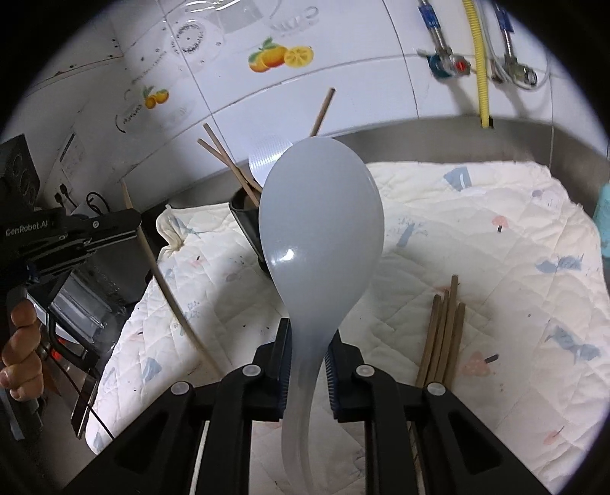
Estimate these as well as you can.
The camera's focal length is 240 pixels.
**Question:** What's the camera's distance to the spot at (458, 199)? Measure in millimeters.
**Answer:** I'd estimate 282 millimeters.

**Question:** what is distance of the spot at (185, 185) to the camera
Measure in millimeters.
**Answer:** Somewhere near 434 millimeters.

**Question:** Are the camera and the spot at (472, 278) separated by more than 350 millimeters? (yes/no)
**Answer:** No

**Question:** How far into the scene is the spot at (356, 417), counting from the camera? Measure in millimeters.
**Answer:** Close to 65 millimeters.

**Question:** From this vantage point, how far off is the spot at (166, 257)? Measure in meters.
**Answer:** I'd estimate 0.464 meters.

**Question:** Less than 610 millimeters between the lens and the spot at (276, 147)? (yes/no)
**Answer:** Yes

